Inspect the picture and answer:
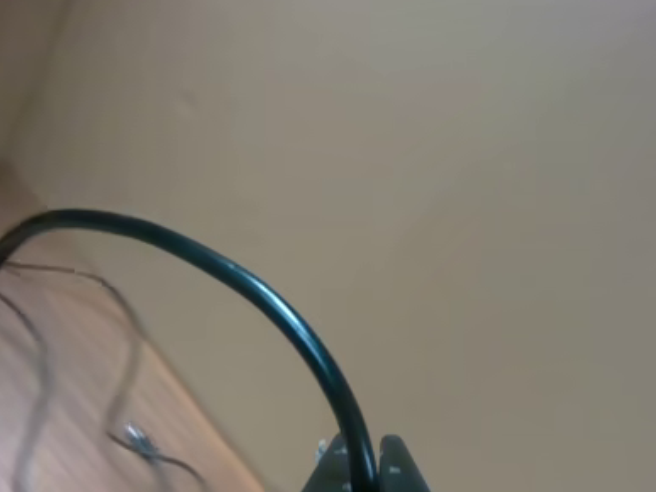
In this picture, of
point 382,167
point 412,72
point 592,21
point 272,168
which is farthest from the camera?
point 272,168

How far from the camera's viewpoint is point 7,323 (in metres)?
0.545

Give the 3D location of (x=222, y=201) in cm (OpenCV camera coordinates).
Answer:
(-9.7, -4.2, 52.7)

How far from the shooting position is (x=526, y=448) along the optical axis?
0.412 metres

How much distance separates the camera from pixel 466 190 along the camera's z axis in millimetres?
400

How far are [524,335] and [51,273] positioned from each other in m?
0.495

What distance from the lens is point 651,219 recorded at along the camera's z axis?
0.338 m

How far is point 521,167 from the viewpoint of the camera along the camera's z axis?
0.377 m

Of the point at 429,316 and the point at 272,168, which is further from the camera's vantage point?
the point at 272,168

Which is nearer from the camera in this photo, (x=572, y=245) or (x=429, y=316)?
(x=572, y=245)

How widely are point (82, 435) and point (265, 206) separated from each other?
0.264 meters

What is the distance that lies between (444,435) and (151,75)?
426 mm

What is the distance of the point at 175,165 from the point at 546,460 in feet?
1.390

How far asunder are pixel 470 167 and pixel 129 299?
16.07 inches

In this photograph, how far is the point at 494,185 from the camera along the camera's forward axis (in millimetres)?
389

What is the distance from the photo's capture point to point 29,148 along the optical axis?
2.169ft

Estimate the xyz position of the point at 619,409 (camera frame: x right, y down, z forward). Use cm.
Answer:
(20.7, 11.6, 36.9)

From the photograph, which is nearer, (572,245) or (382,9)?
(572,245)

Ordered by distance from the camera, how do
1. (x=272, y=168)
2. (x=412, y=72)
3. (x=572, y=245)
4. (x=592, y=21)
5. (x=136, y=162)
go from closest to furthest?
(x=592, y=21) → (x=572, y=245) → (x=412, y=72) → (x=272, y=168) → (x=136, y=162)

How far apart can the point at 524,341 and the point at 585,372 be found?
4.7cm

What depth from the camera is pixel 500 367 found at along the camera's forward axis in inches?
16.18

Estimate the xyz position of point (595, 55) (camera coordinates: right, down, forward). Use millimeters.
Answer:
(170, -121, 339)

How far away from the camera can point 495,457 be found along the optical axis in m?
0.426
